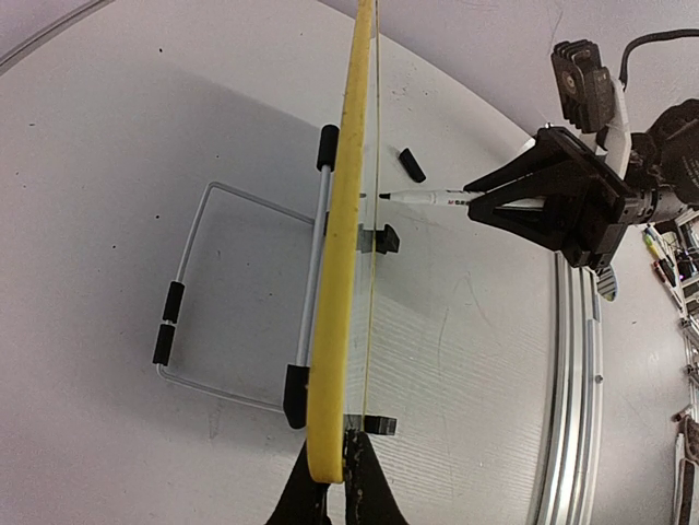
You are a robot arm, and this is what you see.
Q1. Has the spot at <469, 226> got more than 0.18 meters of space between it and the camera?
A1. Yes.

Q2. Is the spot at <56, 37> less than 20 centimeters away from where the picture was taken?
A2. No.

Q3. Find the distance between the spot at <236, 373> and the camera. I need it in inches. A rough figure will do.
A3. I'd say 10 inches.

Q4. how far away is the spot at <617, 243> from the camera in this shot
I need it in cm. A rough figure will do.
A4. Approximately 20 centimeters.

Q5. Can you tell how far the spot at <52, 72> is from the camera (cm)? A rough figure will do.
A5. I'd say 28 centimeters.

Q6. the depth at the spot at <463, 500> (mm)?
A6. Around 261 millimeters.

